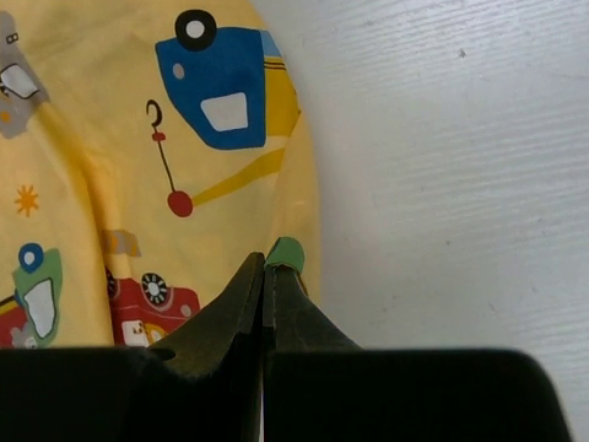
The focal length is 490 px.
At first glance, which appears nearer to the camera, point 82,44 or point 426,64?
point 426,64

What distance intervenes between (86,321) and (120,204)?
73 mm

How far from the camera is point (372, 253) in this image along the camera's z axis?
0.24 metres

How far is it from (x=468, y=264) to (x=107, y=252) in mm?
198

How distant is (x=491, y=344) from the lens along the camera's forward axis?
0.24 meters

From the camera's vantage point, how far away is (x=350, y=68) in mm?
233

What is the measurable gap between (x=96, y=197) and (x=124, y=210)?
0.83 inches

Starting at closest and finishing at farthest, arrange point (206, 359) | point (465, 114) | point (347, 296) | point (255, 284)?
point (206, 359) → point (255, 284) → point (465, 114) → point (347, 296)

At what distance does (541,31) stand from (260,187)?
0.15 meters

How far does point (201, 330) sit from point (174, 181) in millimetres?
183

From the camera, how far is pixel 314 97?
24.0cm

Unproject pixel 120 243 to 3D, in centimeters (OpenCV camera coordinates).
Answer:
(-10.0, 1.3, 27.7)

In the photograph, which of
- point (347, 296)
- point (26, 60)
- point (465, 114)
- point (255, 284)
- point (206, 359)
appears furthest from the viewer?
point (26, 60)

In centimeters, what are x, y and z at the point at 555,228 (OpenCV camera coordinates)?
(11.9, 0.4, 22.2)

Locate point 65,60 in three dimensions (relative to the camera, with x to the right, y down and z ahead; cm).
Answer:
(-12.8, -8.9, 26.4)

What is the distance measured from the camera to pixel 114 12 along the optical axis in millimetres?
249

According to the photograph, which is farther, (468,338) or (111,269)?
(111,269)

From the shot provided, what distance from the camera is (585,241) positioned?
220mm

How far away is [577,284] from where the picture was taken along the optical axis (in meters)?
0.22

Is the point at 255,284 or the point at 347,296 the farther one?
the point at 347,296

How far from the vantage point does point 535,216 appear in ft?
0.73

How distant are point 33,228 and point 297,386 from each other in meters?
0.30

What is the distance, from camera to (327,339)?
84 mm
